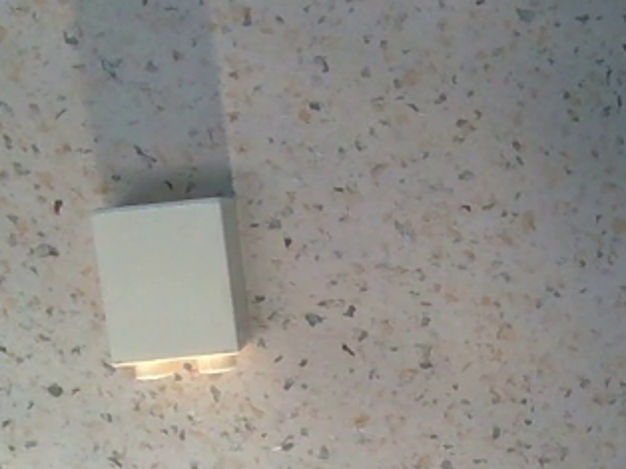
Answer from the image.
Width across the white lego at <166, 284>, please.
roughly 3.3 centimetres
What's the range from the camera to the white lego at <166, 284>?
roughly 18.7 centimetres
